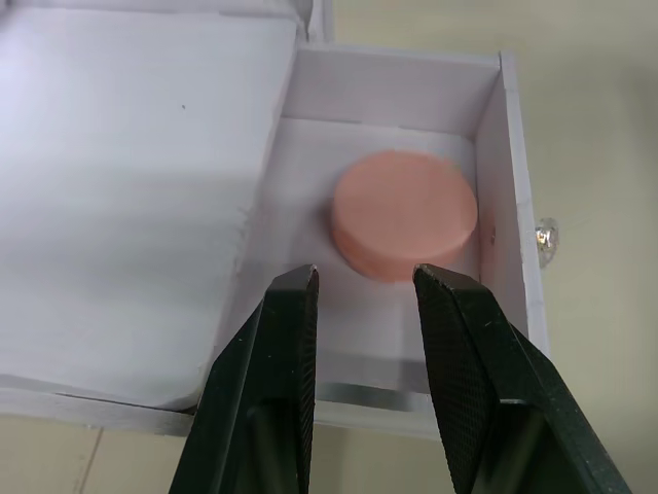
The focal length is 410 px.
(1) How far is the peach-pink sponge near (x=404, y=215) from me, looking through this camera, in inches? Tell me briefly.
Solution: The range from the camera to the peach-pink sponge near (x=404, y=215) is 5.7 inches.
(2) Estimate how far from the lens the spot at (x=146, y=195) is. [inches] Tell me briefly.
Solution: The camera is separated from the spot at (x=146, y=195) by 5.3 inches.
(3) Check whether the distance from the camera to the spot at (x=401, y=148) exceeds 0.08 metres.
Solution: Yes
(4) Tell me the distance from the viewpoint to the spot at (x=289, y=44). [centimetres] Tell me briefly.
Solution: The estimated depth of the spot at (x=289, y=44) from the camera is 17.1 centimetres.
